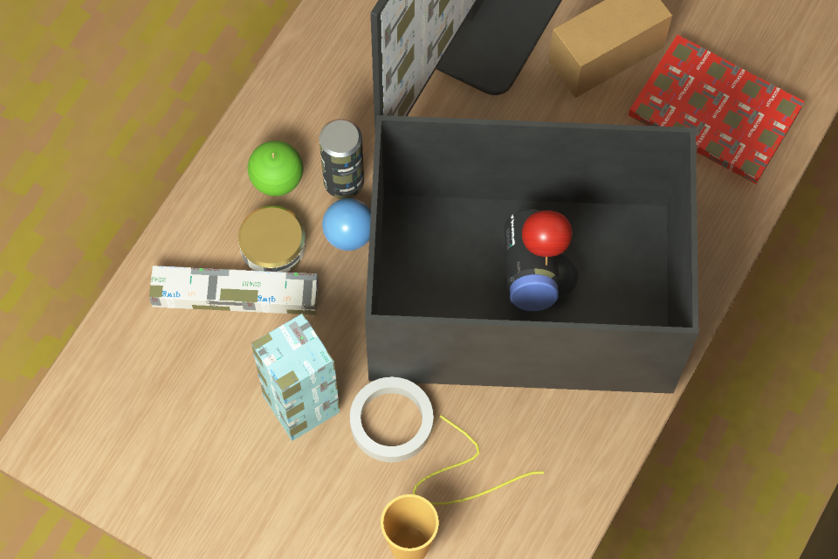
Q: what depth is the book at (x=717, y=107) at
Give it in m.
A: 2.48 metres
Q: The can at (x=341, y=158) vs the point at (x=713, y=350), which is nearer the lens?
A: The can at (x=341, y=158)
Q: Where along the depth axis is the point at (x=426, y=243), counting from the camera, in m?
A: 2.43 metres
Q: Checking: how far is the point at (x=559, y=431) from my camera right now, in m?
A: 2.34 metres
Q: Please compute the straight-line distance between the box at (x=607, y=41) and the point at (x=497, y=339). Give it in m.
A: 0.47 metres
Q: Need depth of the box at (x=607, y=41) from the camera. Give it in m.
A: 2.44 metres
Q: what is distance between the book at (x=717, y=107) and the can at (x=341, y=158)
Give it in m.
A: 0.52 metres
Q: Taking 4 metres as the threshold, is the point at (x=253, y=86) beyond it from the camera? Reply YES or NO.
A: NO
